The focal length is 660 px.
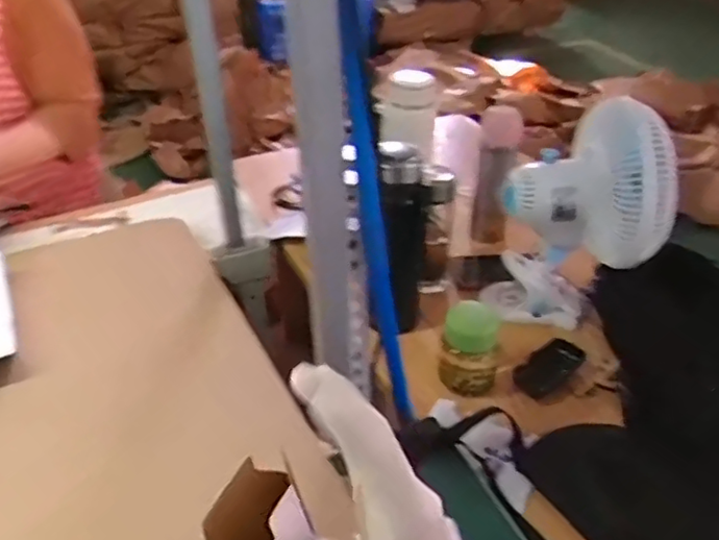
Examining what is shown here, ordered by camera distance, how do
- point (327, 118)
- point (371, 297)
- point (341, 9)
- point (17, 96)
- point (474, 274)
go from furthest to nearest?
point (17, 96), point (474, 274), point (371, 297), point (327, 118), point (341, 9)

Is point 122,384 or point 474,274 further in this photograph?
point 474,274

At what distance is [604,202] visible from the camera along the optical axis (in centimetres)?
76.8

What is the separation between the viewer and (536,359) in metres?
0.830

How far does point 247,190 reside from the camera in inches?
45.03

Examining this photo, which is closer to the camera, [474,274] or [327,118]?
[327,118]

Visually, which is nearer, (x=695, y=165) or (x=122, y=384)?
(x=122, y=384)

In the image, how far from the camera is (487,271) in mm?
1017

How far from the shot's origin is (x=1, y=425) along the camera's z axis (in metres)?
0.735

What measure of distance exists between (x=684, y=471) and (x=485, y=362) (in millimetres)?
243

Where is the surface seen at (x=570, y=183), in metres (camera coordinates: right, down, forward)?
(0.248, -0.101, 0.780)

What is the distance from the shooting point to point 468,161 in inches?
52.37

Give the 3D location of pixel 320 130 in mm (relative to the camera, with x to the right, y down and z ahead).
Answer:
(-33, -119, 567)

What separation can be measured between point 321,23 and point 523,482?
507 millimetres

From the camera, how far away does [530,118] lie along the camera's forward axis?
2.649 m

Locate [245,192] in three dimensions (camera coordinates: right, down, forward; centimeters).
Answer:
(-19.8, -13.4, 114.8)

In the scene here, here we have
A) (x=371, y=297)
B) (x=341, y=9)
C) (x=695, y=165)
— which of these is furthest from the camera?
(x=695, y=165)

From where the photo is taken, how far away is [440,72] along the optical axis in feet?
8.847

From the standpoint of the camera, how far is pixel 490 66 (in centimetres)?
262.0

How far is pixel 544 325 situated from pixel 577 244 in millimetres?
141

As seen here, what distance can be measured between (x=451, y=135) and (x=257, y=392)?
75.6 centimetres

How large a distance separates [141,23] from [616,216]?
2.430 m

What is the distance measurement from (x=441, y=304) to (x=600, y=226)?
284 mm
